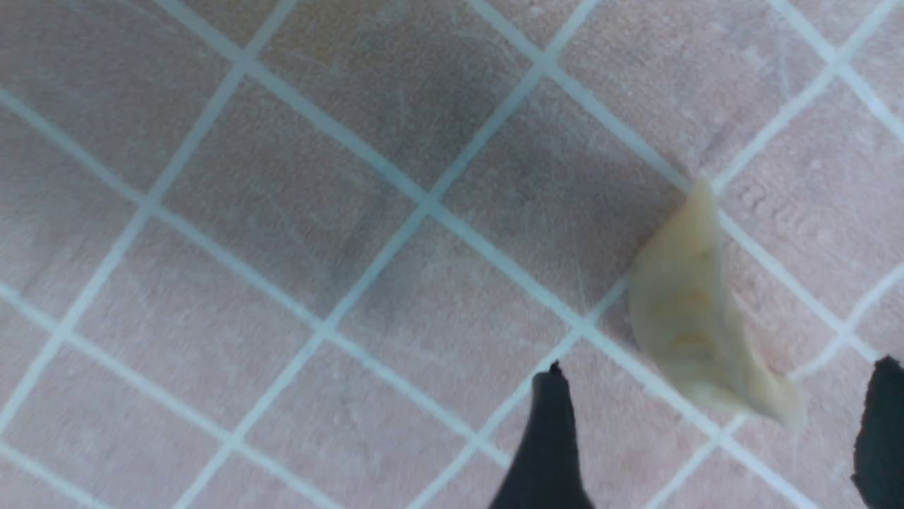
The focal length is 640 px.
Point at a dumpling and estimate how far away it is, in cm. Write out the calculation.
Location: (695, 318)
Endpoints: (640, 349), (738, 307)
Size in pixels = √((738 - 640)² + (349 - 307)²) = 107 px
Real size ≈ 2.6 cm
Distance from the camera = focal length × real size / size in pixels = 640 × 2.6 / 107 = 15.6 cm
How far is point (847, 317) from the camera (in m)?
0.159
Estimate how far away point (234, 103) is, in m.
0.143
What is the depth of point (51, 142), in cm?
14.5
